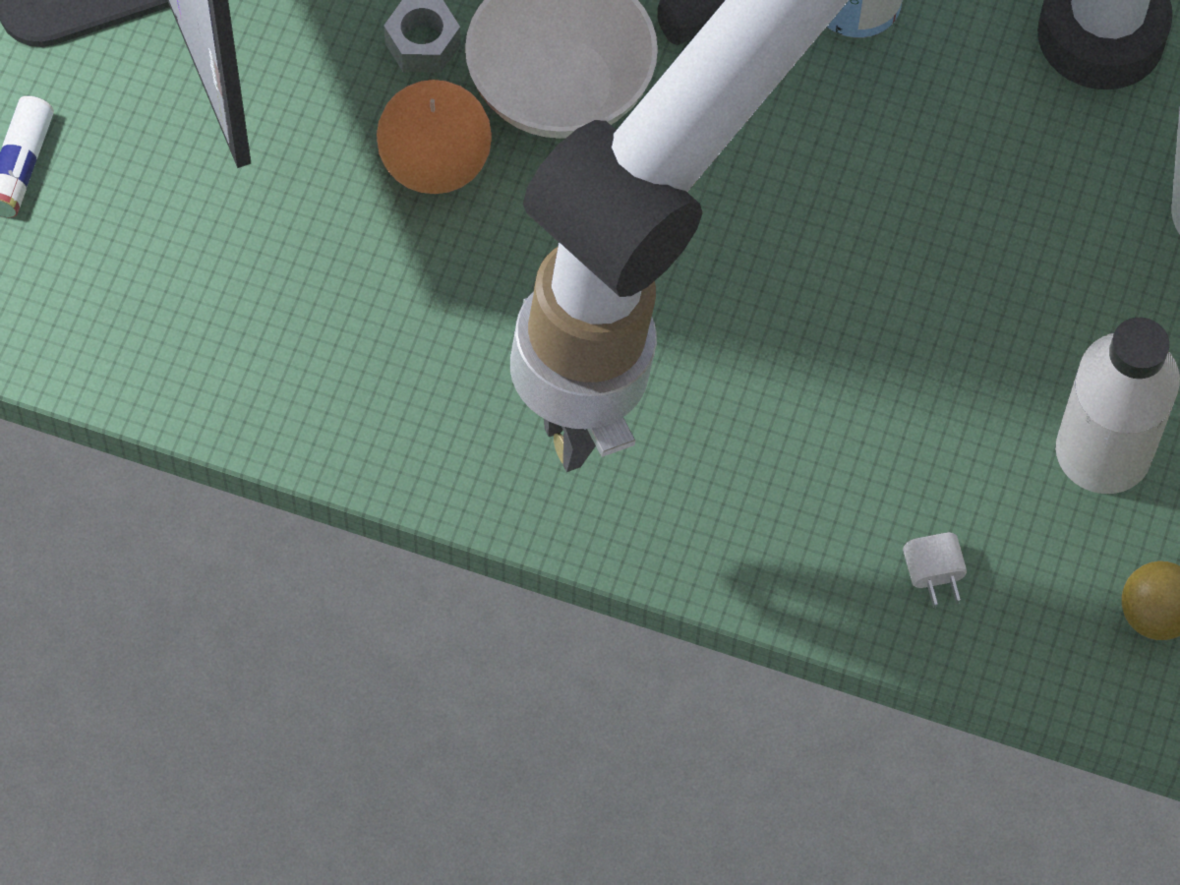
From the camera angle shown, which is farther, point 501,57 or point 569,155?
point 501,57

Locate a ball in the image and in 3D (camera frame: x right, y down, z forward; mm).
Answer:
[1153, 600], at (302, 84, 1897)

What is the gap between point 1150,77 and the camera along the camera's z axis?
2084 mm

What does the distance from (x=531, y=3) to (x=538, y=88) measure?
51 mm

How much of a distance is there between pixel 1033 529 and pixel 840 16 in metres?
0.333

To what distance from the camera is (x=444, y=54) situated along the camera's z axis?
2.067 meters

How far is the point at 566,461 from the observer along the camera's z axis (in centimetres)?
185.3

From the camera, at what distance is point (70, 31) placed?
2075mm

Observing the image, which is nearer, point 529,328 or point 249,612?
point 529,328

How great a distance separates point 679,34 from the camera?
6.787ft

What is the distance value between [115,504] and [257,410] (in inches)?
35.41

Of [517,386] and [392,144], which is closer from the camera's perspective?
[517,386]

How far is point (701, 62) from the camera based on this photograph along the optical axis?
163.8 cm

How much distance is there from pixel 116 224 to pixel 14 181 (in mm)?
63

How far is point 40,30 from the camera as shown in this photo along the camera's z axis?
6.804 feet

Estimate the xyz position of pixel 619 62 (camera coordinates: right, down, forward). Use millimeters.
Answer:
(17, -222, 2071)

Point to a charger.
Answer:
(935, 562)

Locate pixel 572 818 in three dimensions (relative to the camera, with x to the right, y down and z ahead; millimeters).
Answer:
(-13, 292, 2749)

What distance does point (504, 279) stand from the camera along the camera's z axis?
79.51 inches
